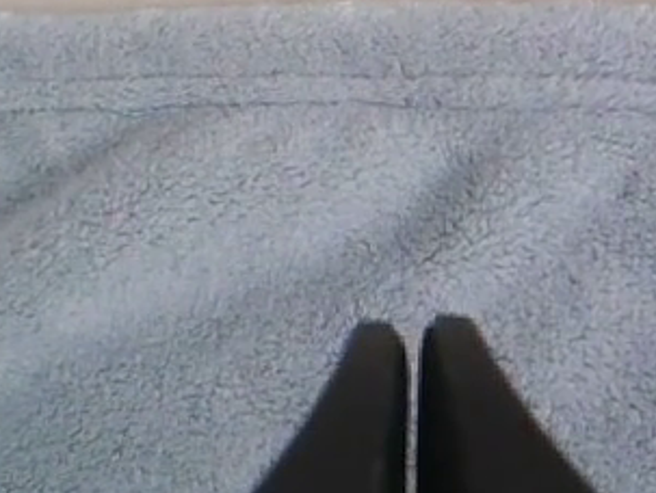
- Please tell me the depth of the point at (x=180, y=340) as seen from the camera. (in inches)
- approximately 9.2 inches
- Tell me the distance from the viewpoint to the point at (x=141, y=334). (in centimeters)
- approximately 23.6 centimeters
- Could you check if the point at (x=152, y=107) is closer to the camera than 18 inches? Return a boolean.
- true
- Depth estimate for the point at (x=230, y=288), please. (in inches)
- approximately 9.1 inches
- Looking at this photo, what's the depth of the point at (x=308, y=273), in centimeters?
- approximately 22.6 centimeters
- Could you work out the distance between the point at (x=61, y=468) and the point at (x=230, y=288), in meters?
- approximately 0.052 meters
